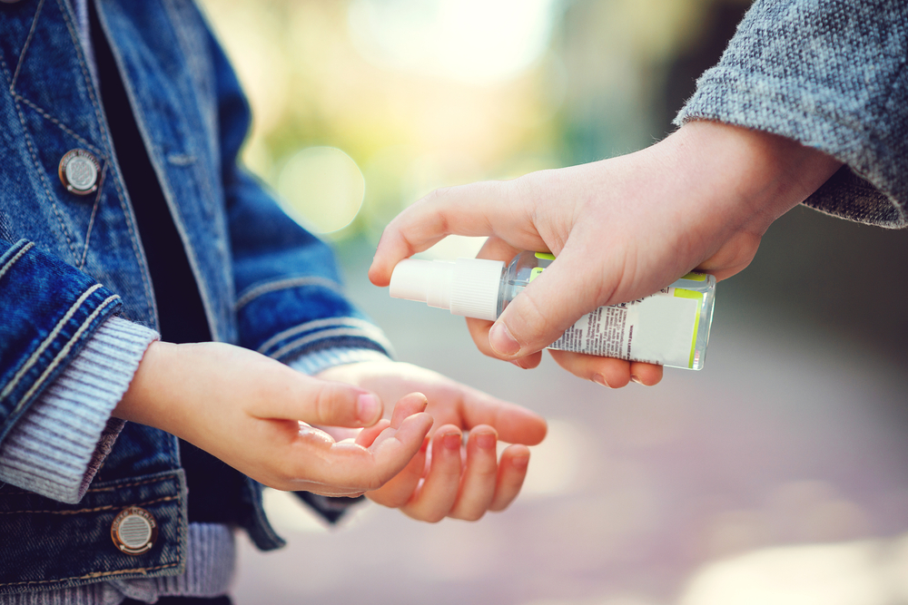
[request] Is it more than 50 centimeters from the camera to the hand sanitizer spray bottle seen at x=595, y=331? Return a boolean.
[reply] false
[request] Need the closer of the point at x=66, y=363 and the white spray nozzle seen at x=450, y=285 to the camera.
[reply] the point at x=66, y=363
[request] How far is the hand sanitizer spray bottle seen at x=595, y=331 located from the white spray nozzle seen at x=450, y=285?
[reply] around 5.8 centimeters
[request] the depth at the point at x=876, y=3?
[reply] around 18.1 centimeters
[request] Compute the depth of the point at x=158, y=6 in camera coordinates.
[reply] around 26.9 centimeters
